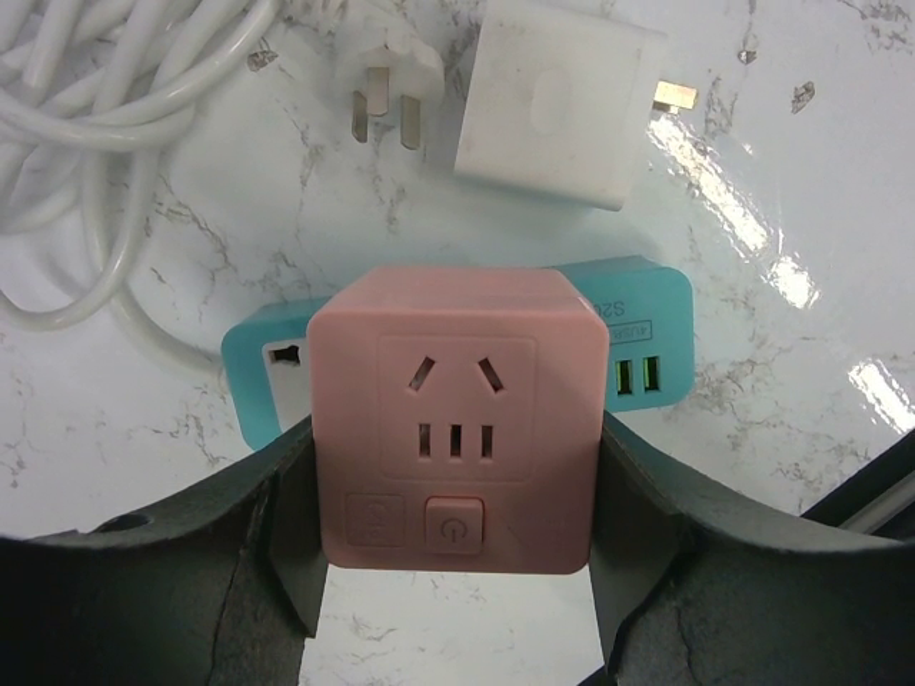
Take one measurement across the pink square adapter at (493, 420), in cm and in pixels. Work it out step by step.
Real size ≈ 5.7 cm
Edges: (313, 417), (601, 422)
Size in the image = √((601 − 313)² + (422 − 417)²) = 288 px
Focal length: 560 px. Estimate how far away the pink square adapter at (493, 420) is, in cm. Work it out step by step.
Distance from the camera = focal length × real size / size in the image = 560 × 5.7 / 288 = 11.1 cm
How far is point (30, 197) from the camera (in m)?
0.194
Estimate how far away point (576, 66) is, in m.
0.164
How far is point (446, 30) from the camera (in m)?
0.189
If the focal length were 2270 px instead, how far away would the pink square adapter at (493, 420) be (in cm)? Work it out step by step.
Distance from the camera = focal length × real size / size in the image = 2270 × 5.7 / 288 = 44.9 cm
